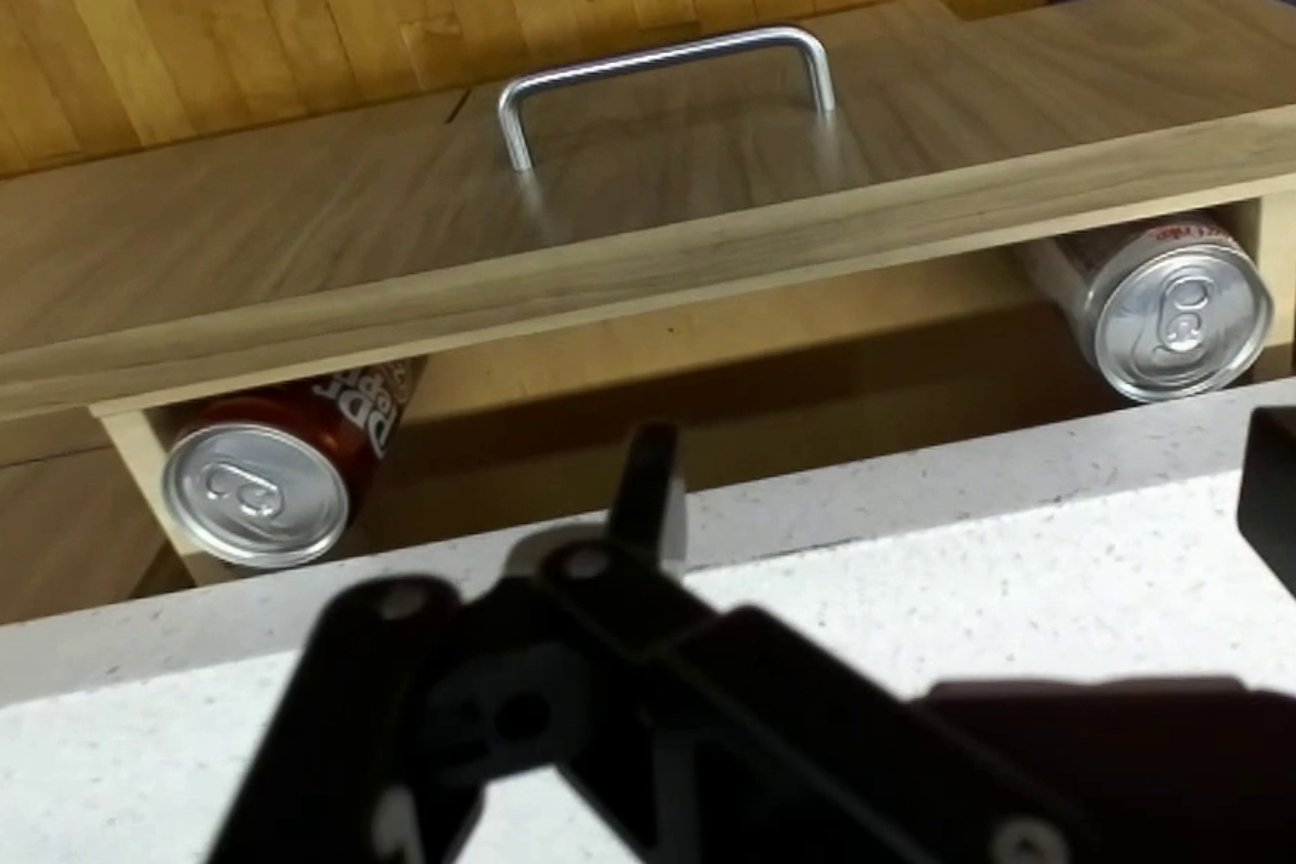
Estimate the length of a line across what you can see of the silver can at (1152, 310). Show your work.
True size ≈ 5.7 cm
Opposite edges: (1072, 325), (1267, 290)
Size in the image = √((1267 - 1072)² + (325 - 290)²) = 198 px
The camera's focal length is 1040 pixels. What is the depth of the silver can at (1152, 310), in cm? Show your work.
Distance = focal length × true size / size in the image = 1040 × 5.7 / 198 = 29.9 cm
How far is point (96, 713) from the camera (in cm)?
28.3
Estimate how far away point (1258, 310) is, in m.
0.312
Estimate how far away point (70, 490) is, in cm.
44.3
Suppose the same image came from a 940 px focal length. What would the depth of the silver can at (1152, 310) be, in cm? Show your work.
Distance = focal length × true size / size in the image = 940 × 5.7 / 198 = 27.1 cm
